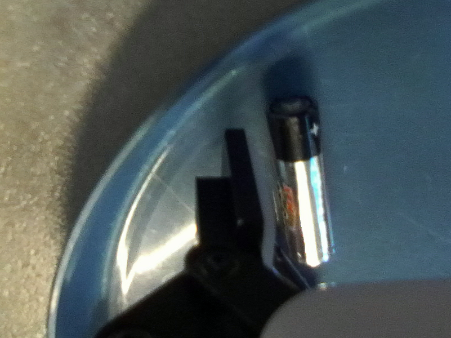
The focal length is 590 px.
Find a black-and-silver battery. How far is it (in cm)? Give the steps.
Pixel: (303, 188)
Edge pixels: (279, 184), (322, 180)
Apparent span = sqrt((322 - 279)**2 + (184 - 180)**2) = 43 px
Physical span ~ 1.2 cm
Distance from the camera = focal length * physical span / apparent span = 590 * 1.2 / 43 = 16.5 cm
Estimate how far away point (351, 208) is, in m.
0.182
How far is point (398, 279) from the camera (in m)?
0.199
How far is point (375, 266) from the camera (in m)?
0.193
